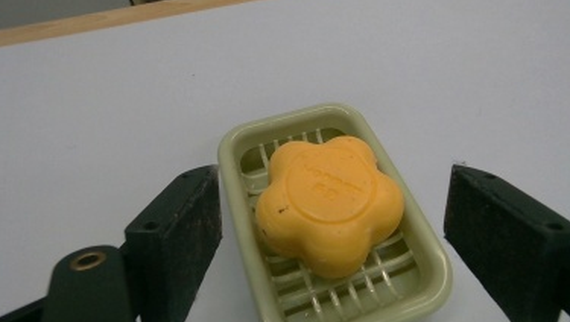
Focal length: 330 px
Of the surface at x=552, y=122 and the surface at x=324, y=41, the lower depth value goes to the surface at x=552, y=122.
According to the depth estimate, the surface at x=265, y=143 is 19.2 centimetres from the camera.
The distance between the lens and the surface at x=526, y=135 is 21.5 centimetres.
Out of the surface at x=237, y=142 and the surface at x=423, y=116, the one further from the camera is the surface at x=423, y=116.
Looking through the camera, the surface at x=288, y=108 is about 23.7 centimetres away.
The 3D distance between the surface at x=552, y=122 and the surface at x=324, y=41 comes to 17.9 centimetres.
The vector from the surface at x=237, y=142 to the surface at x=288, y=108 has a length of 6.6 centimetres.
